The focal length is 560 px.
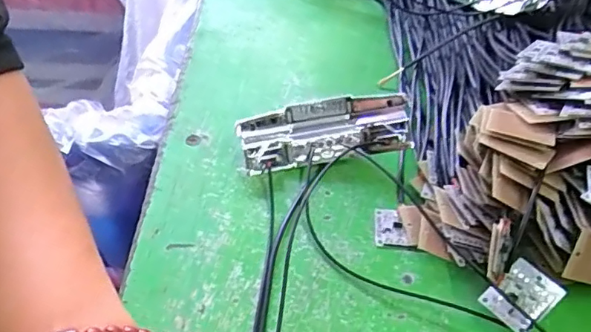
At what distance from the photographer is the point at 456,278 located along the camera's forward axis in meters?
0.281

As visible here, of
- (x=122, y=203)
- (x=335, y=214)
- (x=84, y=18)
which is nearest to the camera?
(x=335, y=214)

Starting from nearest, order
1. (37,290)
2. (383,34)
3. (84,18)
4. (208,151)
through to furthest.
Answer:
(37,290) < (208,151) < (383,34) < (84,18)

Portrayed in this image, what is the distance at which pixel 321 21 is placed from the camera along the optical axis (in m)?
0.439

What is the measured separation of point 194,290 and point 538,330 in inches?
6.34

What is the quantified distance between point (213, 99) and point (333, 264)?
0.485 ft

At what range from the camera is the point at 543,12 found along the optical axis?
0.378 m

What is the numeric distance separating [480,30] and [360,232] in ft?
0.608

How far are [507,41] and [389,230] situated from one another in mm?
170

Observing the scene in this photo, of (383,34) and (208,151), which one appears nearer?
(208,151)

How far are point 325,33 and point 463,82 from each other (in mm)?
115

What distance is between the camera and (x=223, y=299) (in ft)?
0.884

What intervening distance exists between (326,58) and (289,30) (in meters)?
0.046

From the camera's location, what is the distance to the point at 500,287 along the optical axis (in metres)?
0.262

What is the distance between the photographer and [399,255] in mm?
291

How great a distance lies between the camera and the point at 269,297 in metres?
0.272

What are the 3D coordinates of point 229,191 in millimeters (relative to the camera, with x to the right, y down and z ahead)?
(-38, 15, 317)

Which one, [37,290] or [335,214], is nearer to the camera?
[37,290]

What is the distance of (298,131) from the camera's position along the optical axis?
0.335 m

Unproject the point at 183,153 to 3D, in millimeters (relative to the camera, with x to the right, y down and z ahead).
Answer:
(-68, -8, 337)

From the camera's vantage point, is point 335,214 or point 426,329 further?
point 335,214

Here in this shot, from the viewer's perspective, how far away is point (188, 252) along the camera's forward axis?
0.287 m

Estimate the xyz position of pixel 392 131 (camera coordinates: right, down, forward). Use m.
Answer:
(0.056, -0.020, 0.324)
